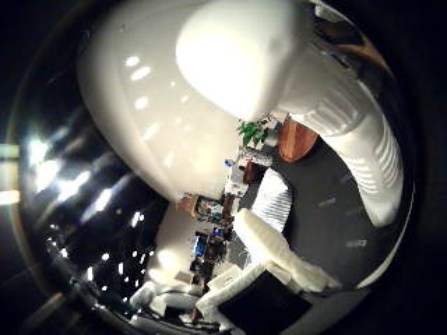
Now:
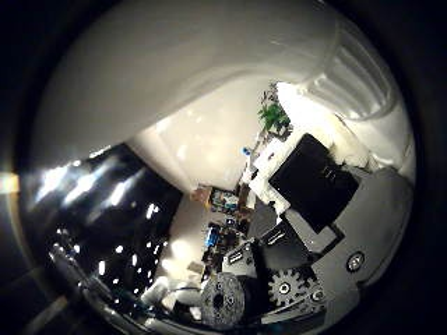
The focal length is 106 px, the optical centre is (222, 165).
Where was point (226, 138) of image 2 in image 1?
[211, 150]
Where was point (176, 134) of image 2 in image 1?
[163, 143]
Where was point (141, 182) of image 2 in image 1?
[127, 189]
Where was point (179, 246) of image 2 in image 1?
[166, 256]
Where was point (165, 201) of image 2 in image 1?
[151, 210]
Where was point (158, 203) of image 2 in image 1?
[143, 211]
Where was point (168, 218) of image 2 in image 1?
[154, 227]
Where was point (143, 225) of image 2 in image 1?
[128, 233]
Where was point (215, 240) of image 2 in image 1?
[203, 249]
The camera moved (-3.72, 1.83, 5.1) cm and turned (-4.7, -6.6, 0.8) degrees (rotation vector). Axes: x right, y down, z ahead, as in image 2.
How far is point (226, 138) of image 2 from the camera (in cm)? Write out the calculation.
Match in image 1: (211, 150)
Lens distortion: small
Corrected for the turn = (211, 150) rotated by (4.7, 6.6, -0.8) degrees = (223, 141)
Disparity in x = 223 - 226 = -3 px, too small to triangulate
Estimated depth: about 114.2 cm
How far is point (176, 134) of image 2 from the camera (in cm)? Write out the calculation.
Match in image 1: (163, 143)
Lens distortion: too large to triangulate
Estimated depth: about 131.6 cm
